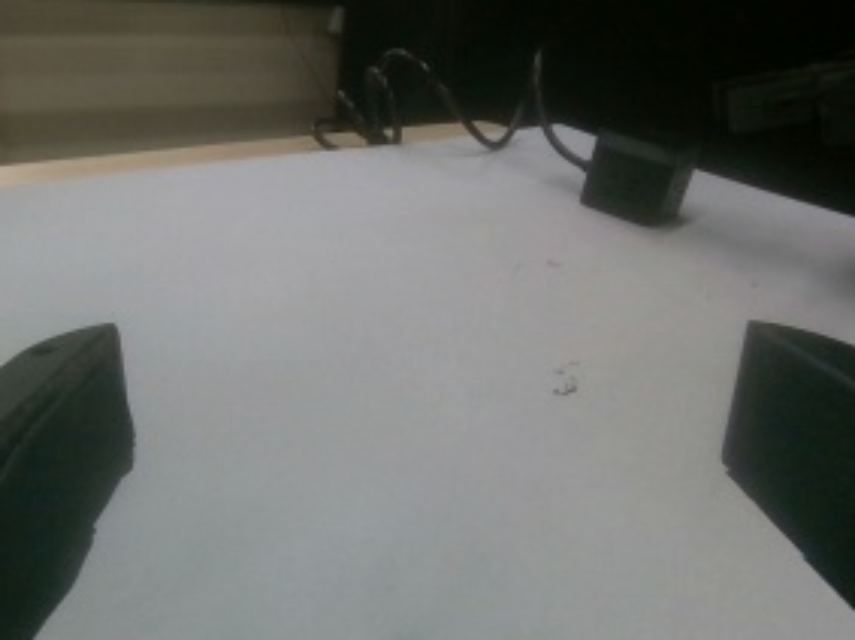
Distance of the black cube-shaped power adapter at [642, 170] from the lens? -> 45.1 centimetres
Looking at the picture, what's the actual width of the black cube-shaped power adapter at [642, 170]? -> 6.4 centimetres
